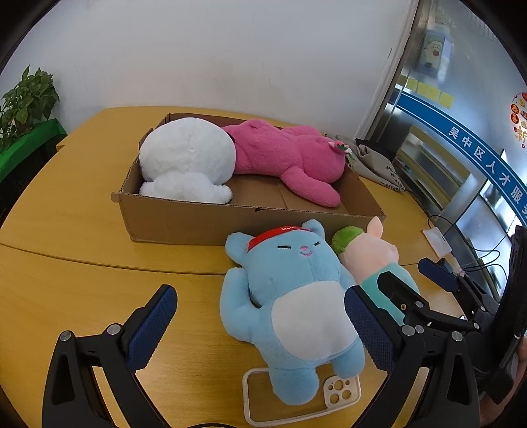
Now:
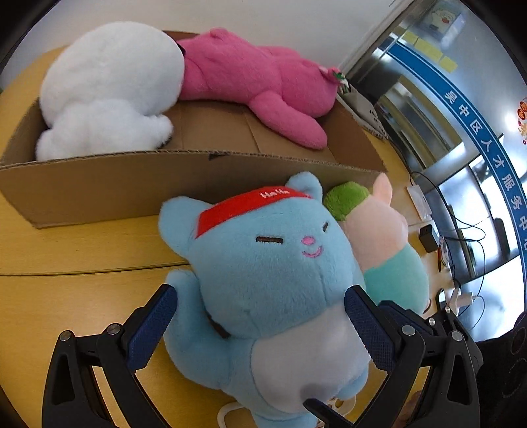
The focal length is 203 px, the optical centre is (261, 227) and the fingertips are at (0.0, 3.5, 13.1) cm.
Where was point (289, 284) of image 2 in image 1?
[292, 267]
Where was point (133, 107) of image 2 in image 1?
[209, 179]
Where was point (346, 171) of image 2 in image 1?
[349, 218]
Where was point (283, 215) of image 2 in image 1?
[292, 236]
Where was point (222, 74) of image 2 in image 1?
[260, 156]
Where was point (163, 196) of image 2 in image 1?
[228, 232]
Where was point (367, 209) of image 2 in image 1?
[360, 242]
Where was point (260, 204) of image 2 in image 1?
[280, 233]
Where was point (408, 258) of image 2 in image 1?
[394, 271]
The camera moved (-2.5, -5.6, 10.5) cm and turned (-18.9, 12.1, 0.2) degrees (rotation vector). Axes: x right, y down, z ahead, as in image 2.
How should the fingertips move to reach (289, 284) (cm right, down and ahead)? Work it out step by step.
In image 1: (292, 267)
Lens distortion: small
Corrected for the turn = (292, 267) rotated by (18.9, -12.1, -0.2) degrees = (248, 199)
Parallax in y = 199 - 284 = -85 px
Pixels from centre = 199 - 227 = -28 px
Depth = (focal length × move down - pixels from centre × move ahead) / parallax = (203 × (-5.6) - (-28) × 10.5) / (-85) = (-1136.8 - (-294)) / (-85) = -842.8 / (-85) = 9.9 cm
Right of the camera = (x - centre x) × depth / focal length = (289 - 261) × 9.9 / 203 = 1.4 cm
Down from the camera = (y - centre y) × depth / focal length = (284 - 227) × 9.9 / 203 = 2.8 cm
From the fingertips = (right, down, depth) - fingertips = (1.4, 2.8, 9.9) - (0.0, 3.5, 13.1) = (1.4, -0.7, -3.2) cm
Between the fingers? maybe
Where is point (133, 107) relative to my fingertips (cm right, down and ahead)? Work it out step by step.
In image 1: (209, 179)
Lens distortion: too large to triangulate
Depth ≈ 12.2 cm
Right of the camera ≈ -10.6 cm
Down from the camera ≈ -10.0 cm
From the fingertips = (right, down, depth) - fingertips = (-10.6, -10.0, 12.2) - (0.0, 3.5, 13.1) = (-10.6, -13.5, -0.9) cm
Between the fingers? no
